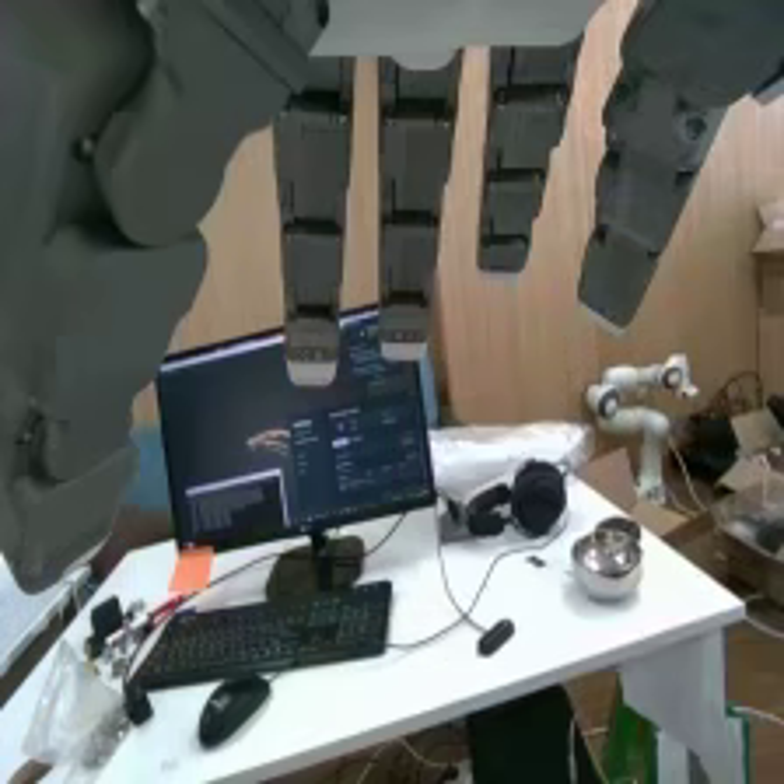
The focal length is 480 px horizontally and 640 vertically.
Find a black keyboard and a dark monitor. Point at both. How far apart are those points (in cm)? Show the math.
Black keyboard: at (348, 624), depth ≈ 81.4 cm
Dark monitor: at (253, 456), depth ≈ 98.1 cm
Difference in the image plane ≈ 28.9 cm
Depth difference = 98.1 − 81.4 = 16.7 cm
Straight-line distance = √(difference in the image plane² + depth difference²) = √(28.9² + 16.7²) = 33.4 cm
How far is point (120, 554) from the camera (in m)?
1.88
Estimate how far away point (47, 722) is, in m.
0.62
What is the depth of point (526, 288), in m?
2.58
